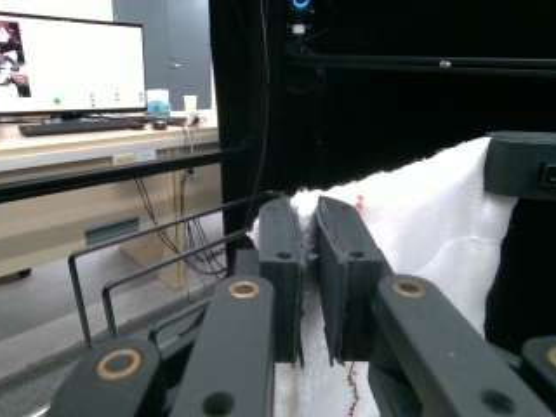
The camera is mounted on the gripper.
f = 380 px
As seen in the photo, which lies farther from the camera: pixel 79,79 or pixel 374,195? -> Pixel 79,79.
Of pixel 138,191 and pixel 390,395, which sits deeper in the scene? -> Pixel 138,191.
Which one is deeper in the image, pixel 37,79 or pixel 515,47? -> Pixel 37,79.
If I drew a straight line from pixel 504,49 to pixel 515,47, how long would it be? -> Approximately 0.9in.
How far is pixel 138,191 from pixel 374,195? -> Approximately 57.2in.
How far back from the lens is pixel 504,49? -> Approximately 36.9in.
